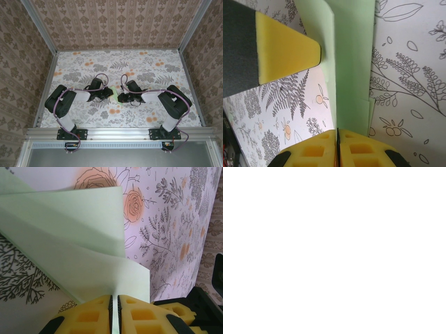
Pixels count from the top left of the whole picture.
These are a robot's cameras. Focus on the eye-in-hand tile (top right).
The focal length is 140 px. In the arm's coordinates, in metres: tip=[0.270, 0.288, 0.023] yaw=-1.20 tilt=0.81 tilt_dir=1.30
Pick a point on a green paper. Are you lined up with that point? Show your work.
Green paper: pixel (353, 69)
Spot straight below the gripper: (347, 130)
Error right in the image ≈ 0.009 m
Error up in the image ≈ 0.045 m
Image right, in the arm's axes = (cos(yaw), sin(yaw)) = (cos(-1.20), sin(-1.20)) = (0.362, -0.932)
Image up, in the arm's axes = (-sin(yaw), cos(yaw)) = (0.932, 0.362)
Move = error right × image right + error up × image up = 0.009 × (0.362, -0.932) + 0.045 × (0.932, 0.362) = (0.045, 0.008) m
New position = tip + move = (0.270, 0.288) + (0.045, 0.008) = (0.315, 0.296) m
Distance to move = √(0.045² + 0.008²) = 0.046 m
Lined up (within 0.02 m)? 0.046 ≥ 0.02, so no
